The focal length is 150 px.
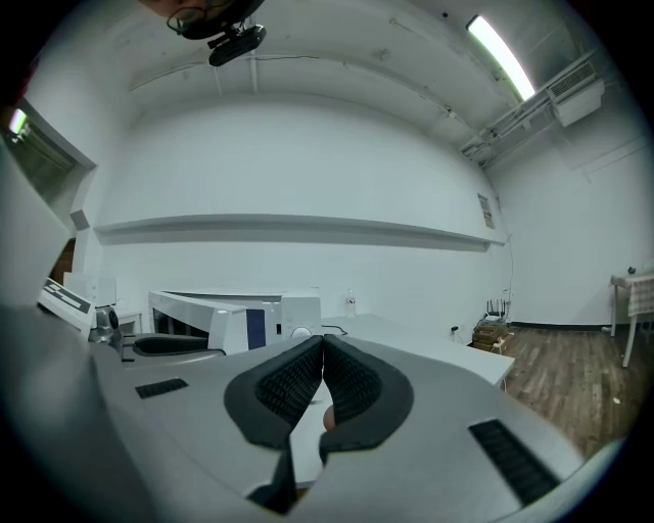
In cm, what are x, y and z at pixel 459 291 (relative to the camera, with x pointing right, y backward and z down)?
(150.7, -141.5, 38.3)

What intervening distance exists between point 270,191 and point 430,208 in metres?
1.410

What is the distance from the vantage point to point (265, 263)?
3.333ft

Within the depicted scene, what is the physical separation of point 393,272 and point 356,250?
0.384 m

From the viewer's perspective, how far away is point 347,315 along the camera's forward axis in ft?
3.577

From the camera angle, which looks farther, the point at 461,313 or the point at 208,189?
the point at 461,313

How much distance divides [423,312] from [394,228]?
2.701 ft

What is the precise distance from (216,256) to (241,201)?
42.0cm

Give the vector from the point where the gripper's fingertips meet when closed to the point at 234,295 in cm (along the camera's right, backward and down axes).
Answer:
(-18.2, -18.0, 2.5)

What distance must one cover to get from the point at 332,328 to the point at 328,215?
0.724 metres

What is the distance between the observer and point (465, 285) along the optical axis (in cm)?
145.6

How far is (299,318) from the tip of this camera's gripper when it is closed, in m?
0.189

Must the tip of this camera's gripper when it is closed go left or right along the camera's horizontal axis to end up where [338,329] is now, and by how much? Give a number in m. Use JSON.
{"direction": "right", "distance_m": 0.079}

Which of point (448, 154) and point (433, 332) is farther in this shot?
point (448, 154)

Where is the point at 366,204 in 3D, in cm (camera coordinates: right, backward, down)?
(29.8, -110.2, -39.8)

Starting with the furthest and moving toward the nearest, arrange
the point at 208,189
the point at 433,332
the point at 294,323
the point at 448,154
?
the point at 448,154
the point at 433,332
the point at 208,189
the point at 294,323

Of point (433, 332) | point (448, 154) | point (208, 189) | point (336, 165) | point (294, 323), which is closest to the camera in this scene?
point (294, 323)

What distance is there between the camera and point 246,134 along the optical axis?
0.979 metres

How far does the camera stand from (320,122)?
115.7 centimetres

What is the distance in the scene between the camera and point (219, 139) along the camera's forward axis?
91.9 cm

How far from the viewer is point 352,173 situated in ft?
3.692

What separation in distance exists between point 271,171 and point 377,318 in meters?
1.276

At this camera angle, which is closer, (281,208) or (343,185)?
(281,208)

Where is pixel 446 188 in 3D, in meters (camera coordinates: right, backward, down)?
(1.363, -1.416, -0.793)

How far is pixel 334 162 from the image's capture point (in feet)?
3.624

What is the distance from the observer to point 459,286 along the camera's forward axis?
1.424 m

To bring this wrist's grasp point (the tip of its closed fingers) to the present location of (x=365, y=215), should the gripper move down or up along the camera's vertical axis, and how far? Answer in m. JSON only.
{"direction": "up", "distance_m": 0.366}
